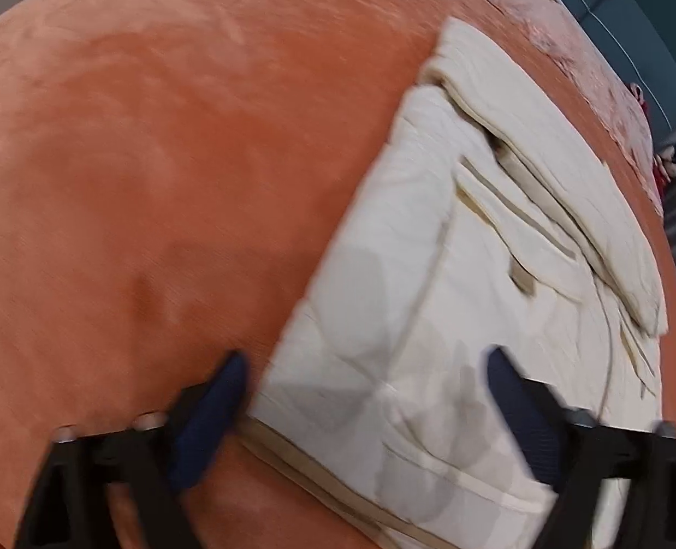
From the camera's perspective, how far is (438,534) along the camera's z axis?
103 millimetres

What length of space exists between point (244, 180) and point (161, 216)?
0.042 m

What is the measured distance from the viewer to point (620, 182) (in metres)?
0.650

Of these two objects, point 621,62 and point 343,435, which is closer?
point 343,435

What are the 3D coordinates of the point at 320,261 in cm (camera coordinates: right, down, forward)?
(-0.8, -0.6, 14.7)

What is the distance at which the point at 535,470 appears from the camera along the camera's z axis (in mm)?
69

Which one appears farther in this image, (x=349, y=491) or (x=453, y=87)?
(x=453, y=87)

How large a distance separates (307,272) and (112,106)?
0.125 m

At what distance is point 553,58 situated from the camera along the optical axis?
871mm

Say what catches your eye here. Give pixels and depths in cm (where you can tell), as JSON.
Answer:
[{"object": "orange plush bedspread", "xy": [136, 165], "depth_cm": 11.7}, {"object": "pale pink lace coverlet", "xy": [540, 28]}, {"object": "cream quilted garment", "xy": [452, 296], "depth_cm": 15.1}, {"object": "tan-trimmed hem", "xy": [354, 509], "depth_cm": 10.3}, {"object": "teal headboard", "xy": [638, 12]}]

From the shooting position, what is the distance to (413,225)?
15.8 centimetres

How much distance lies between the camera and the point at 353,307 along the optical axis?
0.422 ft

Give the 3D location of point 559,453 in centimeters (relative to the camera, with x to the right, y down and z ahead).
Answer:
(5.4, 4.7, 6.2)

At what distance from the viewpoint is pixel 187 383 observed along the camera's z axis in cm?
10.3

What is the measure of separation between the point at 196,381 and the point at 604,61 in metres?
1.721

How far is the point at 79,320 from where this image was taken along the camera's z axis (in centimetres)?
8.9

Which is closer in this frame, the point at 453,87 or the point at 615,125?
the point at 453,87

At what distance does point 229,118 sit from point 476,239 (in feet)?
0.490
